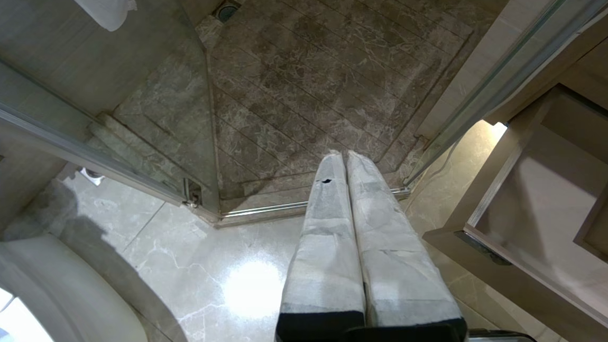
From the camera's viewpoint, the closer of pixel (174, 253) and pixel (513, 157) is pixel (513, 157).
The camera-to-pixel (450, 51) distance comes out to 119.1cm.
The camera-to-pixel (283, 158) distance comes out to 111.3cm.
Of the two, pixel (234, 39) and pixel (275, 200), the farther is pixel (234, 39).
